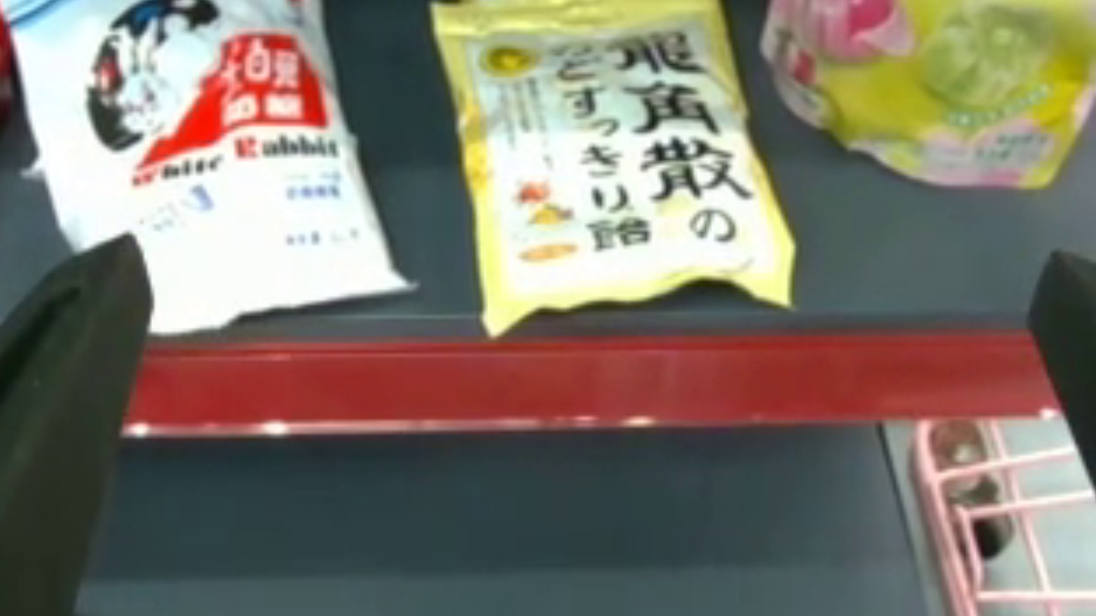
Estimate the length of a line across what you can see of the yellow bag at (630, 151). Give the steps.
Actual size ~ 12.1 cm
Edge pixels: (466, 174), (747, 135)
Apparent size = sqrt((747 - 466)**2 + (174 - 135)**2) = 284 px
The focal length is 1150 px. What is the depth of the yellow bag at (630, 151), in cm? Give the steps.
Distance from the camera = focal length * actual size / apparent size = 1150 * 12.1 / 284 = 49.0 cm
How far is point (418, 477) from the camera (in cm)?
83.9
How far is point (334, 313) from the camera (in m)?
0.443
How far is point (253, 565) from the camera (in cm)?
79.7
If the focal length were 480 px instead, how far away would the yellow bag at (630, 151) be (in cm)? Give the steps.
Distance from the camera = focal length * actual size / apparent size = 480 * 12.1 / 284 = 20.5 cm
